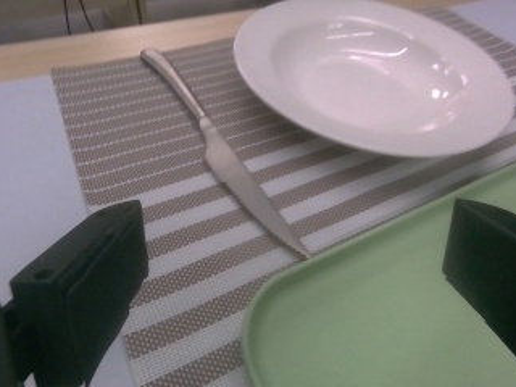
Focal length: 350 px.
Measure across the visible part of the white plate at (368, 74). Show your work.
True size ≈ 20.4 cm
Opposite edges: (235, 39), (512, 114)
Apparent size = sqrt((512 - 235)^2 + (114 - 39)^2) = 287 px
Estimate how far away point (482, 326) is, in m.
0.175
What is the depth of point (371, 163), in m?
0.244
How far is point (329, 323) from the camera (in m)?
0.169
